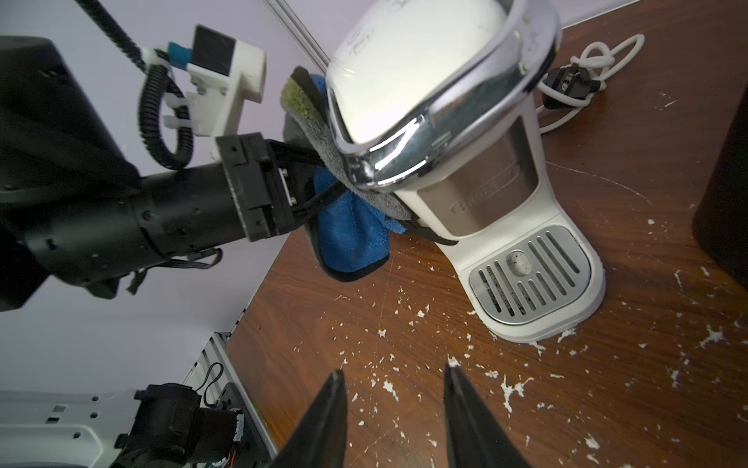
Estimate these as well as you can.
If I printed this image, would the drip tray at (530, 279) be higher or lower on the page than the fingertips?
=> Higher
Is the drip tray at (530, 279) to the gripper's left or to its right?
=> Right
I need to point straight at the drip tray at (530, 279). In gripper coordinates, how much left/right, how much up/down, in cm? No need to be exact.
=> 14 centimetres right, 6 centimetres down
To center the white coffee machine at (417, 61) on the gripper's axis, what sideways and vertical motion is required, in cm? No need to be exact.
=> 1 centimetre to the right, then 10 centimetres up
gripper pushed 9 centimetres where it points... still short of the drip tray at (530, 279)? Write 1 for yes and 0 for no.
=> 1
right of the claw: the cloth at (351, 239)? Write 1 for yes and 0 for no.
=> 0
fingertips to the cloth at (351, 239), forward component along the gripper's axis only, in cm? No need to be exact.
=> Roughly 15 centimetres
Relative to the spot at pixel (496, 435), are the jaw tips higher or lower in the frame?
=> Higher
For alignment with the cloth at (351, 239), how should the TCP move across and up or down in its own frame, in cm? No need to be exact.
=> 3 centimetres left, 2 centimetres down
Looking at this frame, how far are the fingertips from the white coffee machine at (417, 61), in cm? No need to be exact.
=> Roughly 13 centimetres
